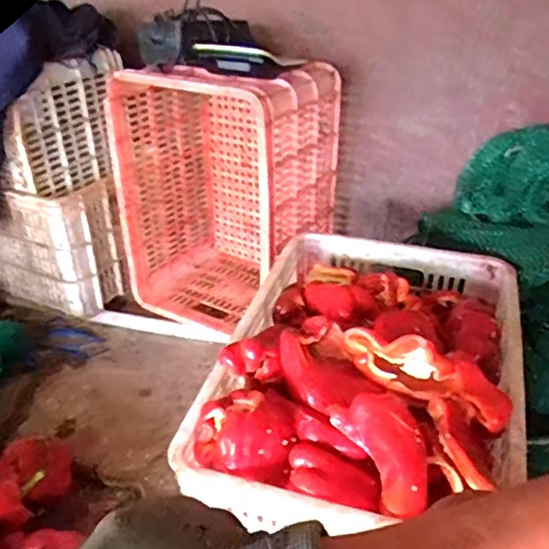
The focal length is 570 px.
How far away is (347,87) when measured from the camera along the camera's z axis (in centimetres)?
124.1

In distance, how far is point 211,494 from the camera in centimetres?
57.5

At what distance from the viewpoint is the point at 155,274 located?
52.44 inches

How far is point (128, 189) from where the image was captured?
1180mm

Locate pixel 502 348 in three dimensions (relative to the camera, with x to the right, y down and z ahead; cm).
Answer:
(30.6, 9.9, 76.6)

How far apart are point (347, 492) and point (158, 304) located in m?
0.801

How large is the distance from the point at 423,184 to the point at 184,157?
54.7cm

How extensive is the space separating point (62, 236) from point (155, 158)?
0.263m

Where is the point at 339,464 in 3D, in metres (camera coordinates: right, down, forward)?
(0.067, 0.196, 0.587)

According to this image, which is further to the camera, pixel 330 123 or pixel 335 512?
pixel 330 123

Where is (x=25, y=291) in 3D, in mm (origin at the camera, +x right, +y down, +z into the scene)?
(-558, 39, 1277)

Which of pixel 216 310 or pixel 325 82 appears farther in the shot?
pixel 216 310

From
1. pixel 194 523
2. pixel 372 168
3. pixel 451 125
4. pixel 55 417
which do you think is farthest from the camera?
pixel 372 168

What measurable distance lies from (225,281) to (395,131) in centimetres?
52.3

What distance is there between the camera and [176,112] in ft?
4.048

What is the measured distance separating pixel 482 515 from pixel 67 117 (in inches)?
43.44

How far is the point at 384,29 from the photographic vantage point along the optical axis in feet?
3.742

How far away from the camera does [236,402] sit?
0.636m

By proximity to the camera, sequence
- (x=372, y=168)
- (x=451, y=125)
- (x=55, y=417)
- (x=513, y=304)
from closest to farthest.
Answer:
(x=513, y=304), (x=55, y=417), (x=451, y=125), (x=372, y=168)

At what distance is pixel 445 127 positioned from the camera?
3.955ft

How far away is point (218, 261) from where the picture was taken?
1439mm

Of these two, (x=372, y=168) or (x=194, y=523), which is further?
(x=372, y=168)

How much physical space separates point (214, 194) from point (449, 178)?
55.3cm
